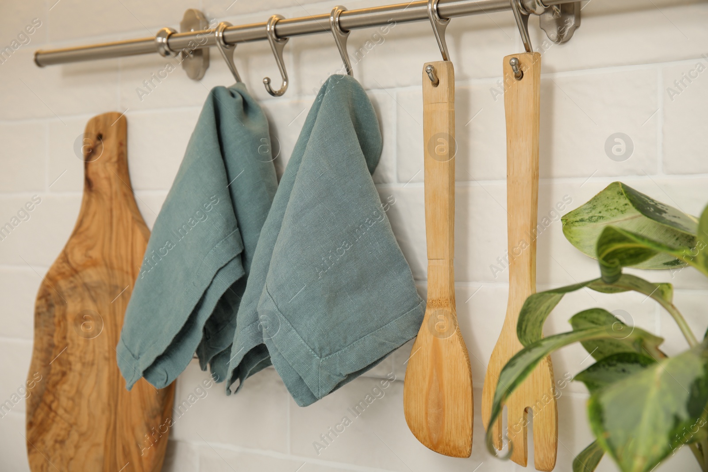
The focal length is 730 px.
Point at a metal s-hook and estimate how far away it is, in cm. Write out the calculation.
Pixel: (278, 54)
Opposite edges: (274, 15), (278, 96)
Apparent size = sqrt((278 - 274)^2 + (96 - 15)^2) = 81 px
True size: about 6.9 cm
Depth = focal length * true size / apparent size = 730 * 6.9 / 81 = 62.2 cm
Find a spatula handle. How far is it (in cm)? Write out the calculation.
Pixel: (521, 171)
Opposite edges: (515, 318), (525, 52)
Apparent size = sqrt((525 - 515)^2 + (318 - 52)^2) = 266 px
True size: about 19.5 cm
Depth = focal length * true size / apparent size = 730 * 19.5 / 266 = 53.5 cm
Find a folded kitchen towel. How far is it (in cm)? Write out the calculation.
Pixel: (325, 259)
Opposite edges: (309, 403), (351, 78)
Apparent size = sqrt((351 - 309)^2 + (403 - 78)^2) = 328 px
True size: about 25.2 cm
Depth = focal length * true size / apparent size = 730 * 25.2 / 328 = 56.1 cm
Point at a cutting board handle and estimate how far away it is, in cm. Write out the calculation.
Pixel: (106, 175)
Opposite edges: (105, 113), (106, 233)
Apparent size = sqrt((106 - 105)^2 + (233 - 113)^2) = 120 px
True size: about 12.1 cm
Depth = focal length * true size / apparent size = 730 * 12.1 / 120 = 73.6 cm
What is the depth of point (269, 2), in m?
0.66
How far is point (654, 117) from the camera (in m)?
0.54
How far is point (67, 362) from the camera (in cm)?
73.6
